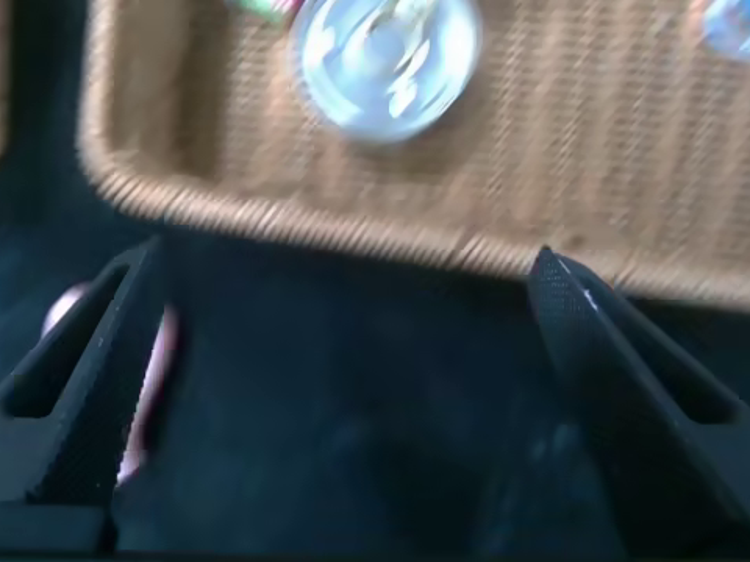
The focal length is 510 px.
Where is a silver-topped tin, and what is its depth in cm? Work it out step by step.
Position in the image: (388, 58)
Edge pixels: (296, 71), (474, 71)
Size in the image = 474 − 296 = 178 px
Real size ≈ 6.5 cm
Distance = focal length × real size ÷ size in the image = 510 × 6.5 ÷ 178 = 18.6 cm
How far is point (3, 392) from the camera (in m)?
0.084
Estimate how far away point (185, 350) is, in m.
0.253
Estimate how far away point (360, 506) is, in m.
0.255
